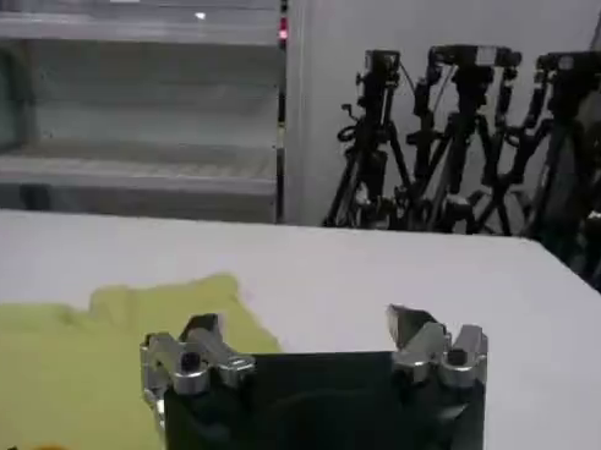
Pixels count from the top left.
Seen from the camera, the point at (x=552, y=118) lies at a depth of 4 feet.
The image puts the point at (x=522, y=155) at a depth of 4 feet.
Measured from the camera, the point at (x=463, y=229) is 4 feet away.
